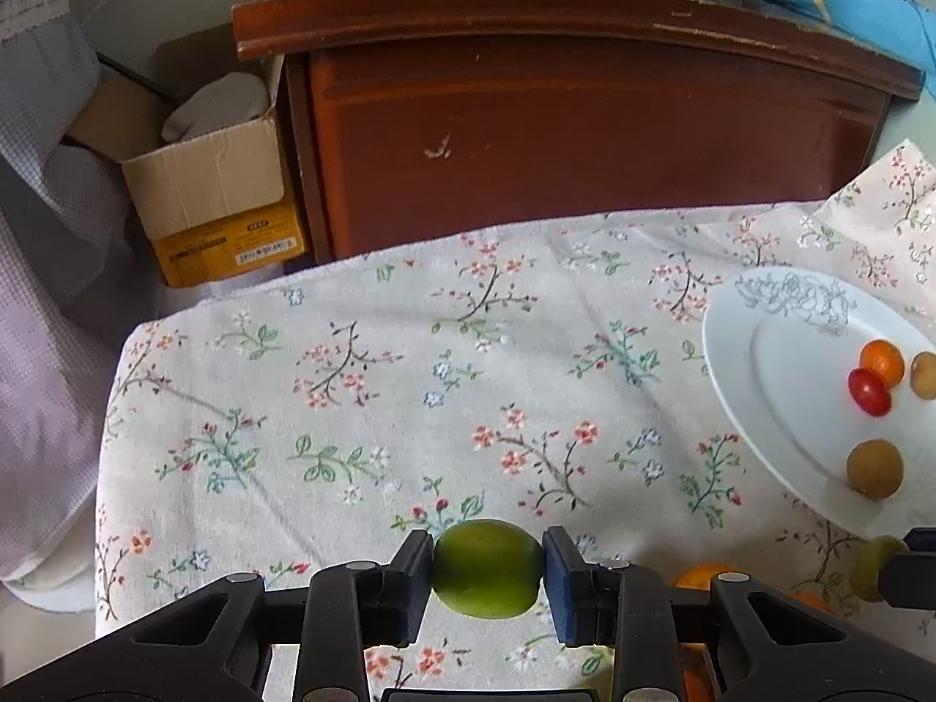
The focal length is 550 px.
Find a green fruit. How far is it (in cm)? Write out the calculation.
Pixel: (488, 567)
Endpoints: (482, 618), (492, 519)
Size in the image = √((492 - 482)² + (618 - 519)²) = 100 px
Actual size ≈ 2.8 cm
Distance = focal length · actual size / size in the image = 550 · 2.8 / 100 = 15.4 cm
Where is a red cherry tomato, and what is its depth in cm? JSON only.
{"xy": [866, 388], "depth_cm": 24.5}
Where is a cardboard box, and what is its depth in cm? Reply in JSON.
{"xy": [216, 199], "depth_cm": 35.4}
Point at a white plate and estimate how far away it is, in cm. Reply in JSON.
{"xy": [785, 335], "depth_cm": 28.5}
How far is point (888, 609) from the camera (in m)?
0.185
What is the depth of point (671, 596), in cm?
10.0
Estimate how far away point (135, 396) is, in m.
0.239
